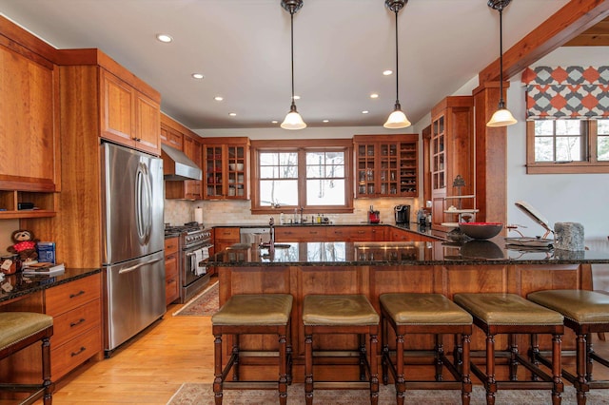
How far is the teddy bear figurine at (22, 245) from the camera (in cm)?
240.6
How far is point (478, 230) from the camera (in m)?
2.574
